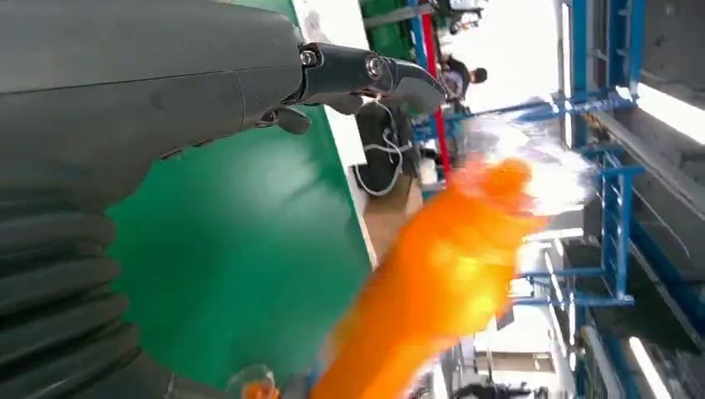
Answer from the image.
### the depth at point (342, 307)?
The depth is 82.1 cm.

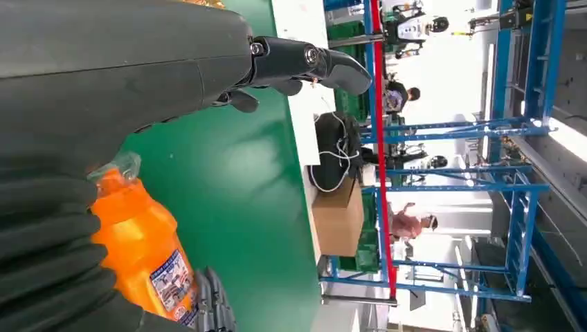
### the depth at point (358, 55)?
The depth is 250.8 cm.

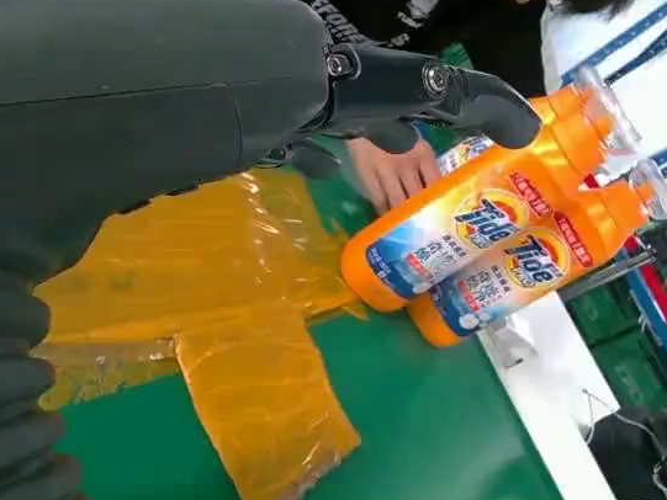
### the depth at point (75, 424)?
The depth is 28.5 cm.

